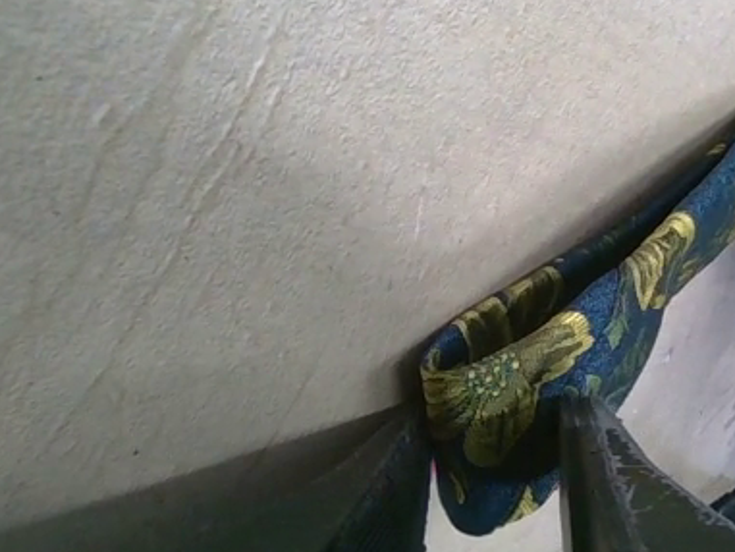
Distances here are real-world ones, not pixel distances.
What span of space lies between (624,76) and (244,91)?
0.283 feet

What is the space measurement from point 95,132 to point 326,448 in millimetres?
67

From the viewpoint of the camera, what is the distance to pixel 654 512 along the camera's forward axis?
89mm

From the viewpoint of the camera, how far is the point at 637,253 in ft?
0.523

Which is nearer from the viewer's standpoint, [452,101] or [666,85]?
[452,101]

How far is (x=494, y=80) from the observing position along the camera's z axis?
0.410 ft

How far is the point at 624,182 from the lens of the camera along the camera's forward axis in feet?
0.562

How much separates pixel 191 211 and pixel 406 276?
0.139ft

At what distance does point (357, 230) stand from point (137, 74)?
4.1 cm

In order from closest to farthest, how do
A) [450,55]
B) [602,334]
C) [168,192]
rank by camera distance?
[168,192] < [450,55] < [602,334]

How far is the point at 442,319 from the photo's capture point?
0.472ft

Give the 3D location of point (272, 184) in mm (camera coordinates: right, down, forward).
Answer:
(-11, -11, 104)

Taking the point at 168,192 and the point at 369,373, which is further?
the point at 369,373

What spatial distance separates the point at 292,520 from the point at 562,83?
84 mm

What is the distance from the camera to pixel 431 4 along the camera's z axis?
109 mm

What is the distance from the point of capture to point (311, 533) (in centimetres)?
9.1

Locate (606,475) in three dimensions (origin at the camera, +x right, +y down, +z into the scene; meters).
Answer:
(0.030, 0.025, 0.101)

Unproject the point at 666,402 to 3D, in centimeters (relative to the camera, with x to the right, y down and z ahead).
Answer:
(10.0, 4.3, 26.6)

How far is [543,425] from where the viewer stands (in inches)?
5.79

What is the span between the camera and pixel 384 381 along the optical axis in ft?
0.457

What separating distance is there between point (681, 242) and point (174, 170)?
0.116 metres

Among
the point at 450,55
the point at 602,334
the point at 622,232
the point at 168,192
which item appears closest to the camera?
the point at 168,192
